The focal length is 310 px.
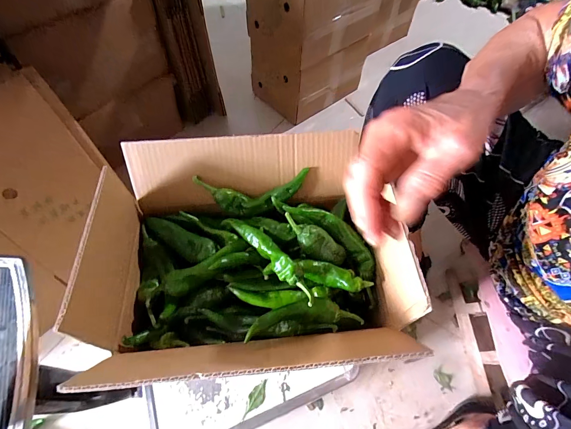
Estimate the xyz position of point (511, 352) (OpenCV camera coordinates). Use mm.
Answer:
(361, 221, 493)

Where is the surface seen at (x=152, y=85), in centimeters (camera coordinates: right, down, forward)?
(-35.1, -34.2, 81.8)

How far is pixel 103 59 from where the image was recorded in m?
0.703

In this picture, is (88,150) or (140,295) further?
(88,150)

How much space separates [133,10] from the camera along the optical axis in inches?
26.16

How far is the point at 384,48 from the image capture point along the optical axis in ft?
4.605

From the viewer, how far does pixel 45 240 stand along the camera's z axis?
0.553 m

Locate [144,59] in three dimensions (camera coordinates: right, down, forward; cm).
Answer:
(-34.6, -38.0, 75.7)

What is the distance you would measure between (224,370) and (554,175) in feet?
1.075

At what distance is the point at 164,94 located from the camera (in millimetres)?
852

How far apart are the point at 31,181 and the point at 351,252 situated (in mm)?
540

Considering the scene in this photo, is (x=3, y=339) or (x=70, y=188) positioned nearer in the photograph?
(x=3, y=339)

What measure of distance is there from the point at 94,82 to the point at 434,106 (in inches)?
31.45

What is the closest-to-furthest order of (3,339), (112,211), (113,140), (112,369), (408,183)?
1. (408,183)
2. (112,369)
3. (3,339)
4. (112,211)
5. (113,140)

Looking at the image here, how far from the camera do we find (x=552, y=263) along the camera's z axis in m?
0.318

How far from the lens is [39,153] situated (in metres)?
0.519

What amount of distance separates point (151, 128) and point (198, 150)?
0.621m

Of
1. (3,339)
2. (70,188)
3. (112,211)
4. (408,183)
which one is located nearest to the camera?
(408,183)

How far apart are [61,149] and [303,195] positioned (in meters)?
0.440

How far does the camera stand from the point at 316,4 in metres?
0.744

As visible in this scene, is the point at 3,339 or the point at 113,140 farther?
the point at 113,140

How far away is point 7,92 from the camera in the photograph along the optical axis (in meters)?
0.463

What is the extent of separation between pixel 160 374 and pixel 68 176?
0.473 meters
